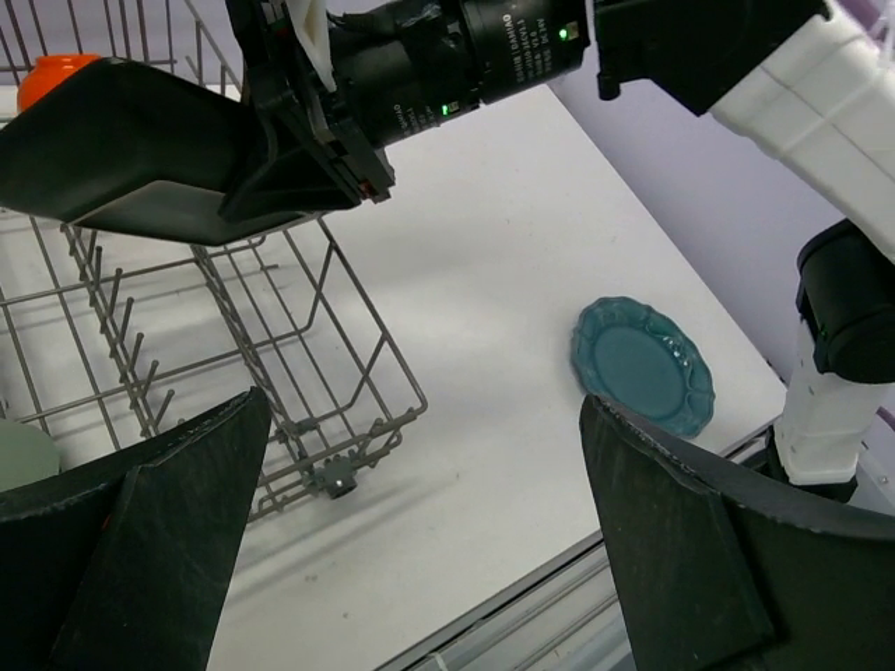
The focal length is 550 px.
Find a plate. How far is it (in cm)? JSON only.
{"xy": [635, 359], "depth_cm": 70.2}
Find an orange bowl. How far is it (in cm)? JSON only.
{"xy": [53, 69], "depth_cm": 47.9}
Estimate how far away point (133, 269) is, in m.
0.53
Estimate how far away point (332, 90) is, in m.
0.22
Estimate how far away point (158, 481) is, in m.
0.09
